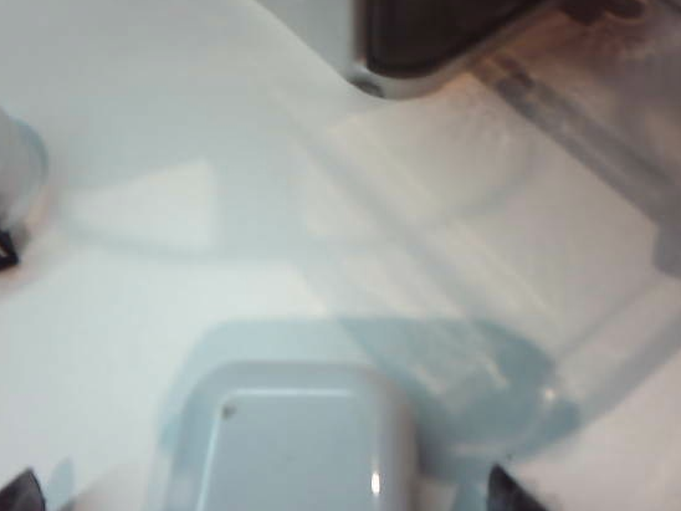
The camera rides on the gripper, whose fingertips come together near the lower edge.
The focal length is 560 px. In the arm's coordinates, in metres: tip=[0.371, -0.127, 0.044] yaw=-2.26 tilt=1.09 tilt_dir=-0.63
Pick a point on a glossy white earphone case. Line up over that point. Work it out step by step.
Glossy white earphone case: pixel (293, 463)
Going straight down, the gripper lands at: (262, 492)
Error right in the picture ~ 0.007 m
Error up in the picture ~ 0.003 m
Picture right, in the arm's axes = (cos(yaw), sin(yaw)) = (cos(-2.26), sin(-2.26)) = (-0.636, -0.772)
Picture up, in the arm's axes = (-sin(yaw), cos(yaw)) = (0.772, -0.636)
Move = error right * picture right + error up * picture up = 0.007 * (-0.636, -0.772) + 0.003 * (0.772, -0.636) = (-0.002, -0.007) m
New position = tip + move = (0.371, -0.127) + (-0.002, -0.007) = (0.369, -0.134) m
Distance to move = sqrt((-0.002)**2 + (-0.007)**2) = 0.007 m
Already lined up (within 0.02 m)? 0.007 < 0.02, so yes
